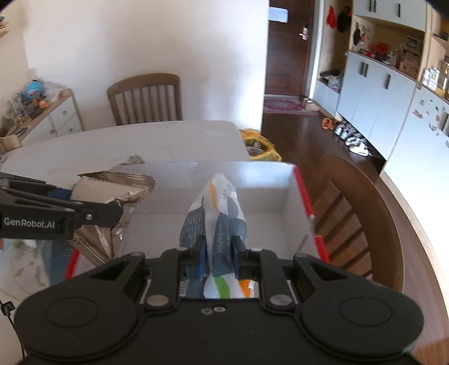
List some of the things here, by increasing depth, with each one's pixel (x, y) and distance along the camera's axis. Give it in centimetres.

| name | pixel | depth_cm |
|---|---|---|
| white cardboard box | [270, 197] | 33.5 |
| brown wooden chair | [154, 97] | 114.0 |
| yellow trash bag | [259, 148] | 136.6 |
| white cabinet | [376, 98] | 140.8 |
| shoe | [361, 149] | 174.5 |
| shoe | [352, 141] | 186.2 |
| shoe | [327, 123] | 218.1 |
| white cabinet | [327, 98] | 226.0 |
| brown door | [288, 59] | 240.9 |
| red doormat | [294, 105] | 257.4 |

